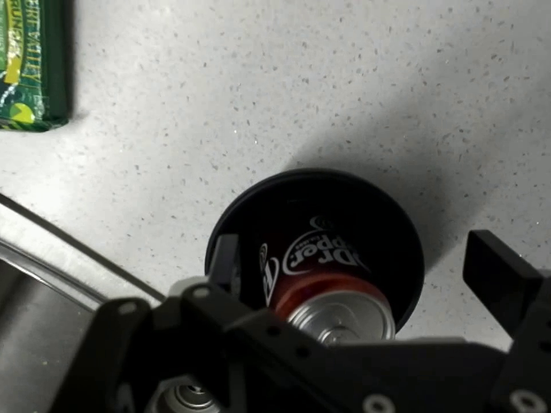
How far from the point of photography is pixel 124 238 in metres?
0.301

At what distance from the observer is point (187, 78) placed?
0.849 feet

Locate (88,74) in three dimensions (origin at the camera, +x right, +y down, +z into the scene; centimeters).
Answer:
(-11.6, -8.2, 26.0)

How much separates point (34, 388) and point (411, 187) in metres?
0.516

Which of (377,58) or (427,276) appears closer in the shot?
(377,58)

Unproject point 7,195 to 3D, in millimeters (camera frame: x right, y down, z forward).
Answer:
(-187, -7, 292)

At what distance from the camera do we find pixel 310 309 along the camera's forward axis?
0.177 metres

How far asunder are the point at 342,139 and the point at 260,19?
0.088 metres

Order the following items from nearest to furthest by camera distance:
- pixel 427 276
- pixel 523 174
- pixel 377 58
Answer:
pixel 377 58 < pixel 523 174 < pixel 427 276

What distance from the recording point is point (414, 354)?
3.59 inches

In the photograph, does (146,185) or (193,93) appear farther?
(146,185)

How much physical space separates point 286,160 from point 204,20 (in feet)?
0.322

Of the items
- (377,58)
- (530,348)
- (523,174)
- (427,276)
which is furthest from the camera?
(427,276)

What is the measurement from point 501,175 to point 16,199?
0.329 m

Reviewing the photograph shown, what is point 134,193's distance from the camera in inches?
11.31

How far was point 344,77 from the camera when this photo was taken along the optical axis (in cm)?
25.5

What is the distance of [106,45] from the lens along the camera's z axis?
0.253 meters

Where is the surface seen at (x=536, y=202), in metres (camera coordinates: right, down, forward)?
(0.173, -0.003, 0.279)

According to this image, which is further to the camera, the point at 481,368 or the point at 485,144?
the point at 485,144

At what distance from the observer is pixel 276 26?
0.246m

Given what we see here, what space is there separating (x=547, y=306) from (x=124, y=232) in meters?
0.264

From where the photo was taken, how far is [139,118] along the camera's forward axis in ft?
0.881

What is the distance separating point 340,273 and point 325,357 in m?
0.106
